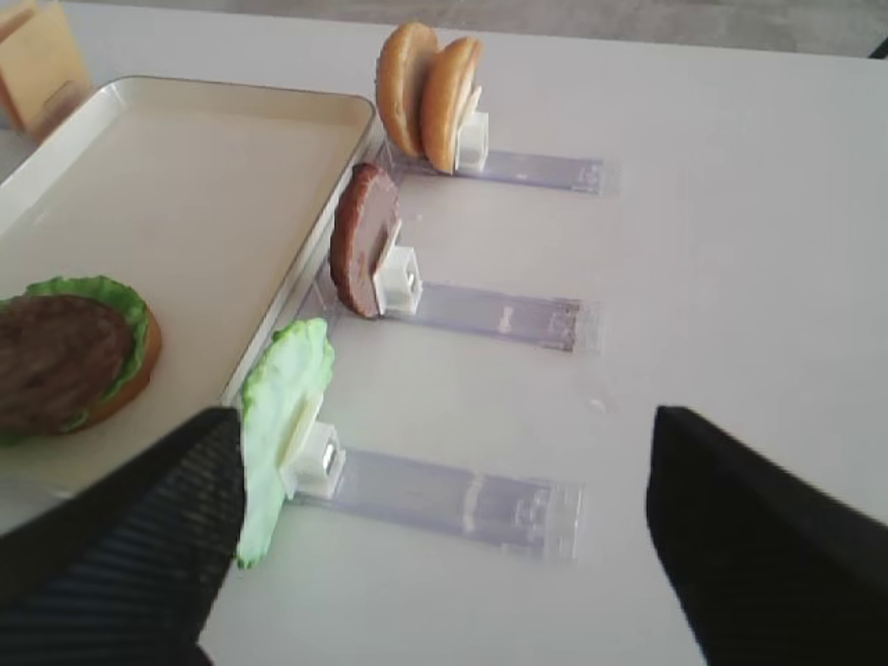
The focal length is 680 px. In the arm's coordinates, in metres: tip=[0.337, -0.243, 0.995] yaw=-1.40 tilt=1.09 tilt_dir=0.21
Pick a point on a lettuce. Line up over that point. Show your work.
Lettuce: at (285, 418)
Spot straight below the gripper: below the image
Error right in the image: about -0.082 m
Error up in the image: about 0.101 m
Image right, in the arm's axes = (cos(yaw), sin(yaw)) = (cos(-1.40), sin(-1.40)) = (0.170, -0.985)
Image up, in the arm's axes = (-sin(yaw), cos(yaw)) = (0.985, 0.170)
Move = error right * image right + error up * image up = -0.082 * (0.170, -0.985) + 0.101 * (0.985, 0.170) = (0.086, 0.098) m
Target = tip + move = (0.337, -0.243) + (0.086, 0.098) = (0.423, -0.145) m
Distance to move = sqrt(0.086^2 + 0.098^2) = 0.130 m
Lined up already (within 0.02 m)? 0.130 >= 0.02, so no
